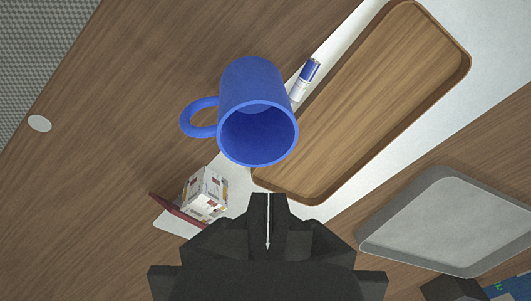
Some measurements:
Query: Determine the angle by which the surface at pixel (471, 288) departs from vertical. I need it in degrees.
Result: 0 degrees
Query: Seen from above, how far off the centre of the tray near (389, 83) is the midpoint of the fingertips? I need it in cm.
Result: 12.5 centimeters
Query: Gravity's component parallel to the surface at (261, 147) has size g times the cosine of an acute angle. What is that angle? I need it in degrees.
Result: 0 degrees
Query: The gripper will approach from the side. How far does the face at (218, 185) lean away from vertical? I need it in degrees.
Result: 0 degrees
